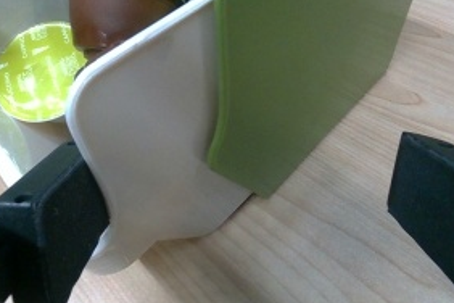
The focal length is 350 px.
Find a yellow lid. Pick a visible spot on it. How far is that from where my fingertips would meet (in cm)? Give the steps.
Where the fingertips would meet: pixel (244, 155), depth ≈ 11.2 cm
Yellow lid: pixel (37, 65), depth ≈ 16.1 cm
Forward = object depth − fingertip depth = 16.1 − 11.2 = 4.9 cm
Right of the fingertips ≈ -9.2 cm
Down from the fingertips ≈ -3.9 cm
Straight-line distance = √(forward² + right² + down²) = √(4.9² + (-9.2)² + (-3.9)²) = 11.1 cm
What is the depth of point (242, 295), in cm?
14.8
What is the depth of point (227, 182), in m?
0.14
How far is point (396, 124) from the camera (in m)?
0.19
